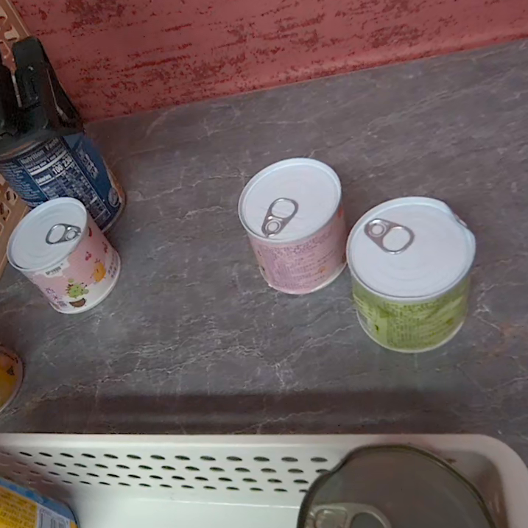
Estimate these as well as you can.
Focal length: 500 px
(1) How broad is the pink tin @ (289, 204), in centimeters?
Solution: 6.7 cm.
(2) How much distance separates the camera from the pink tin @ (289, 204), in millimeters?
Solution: 358 mm.
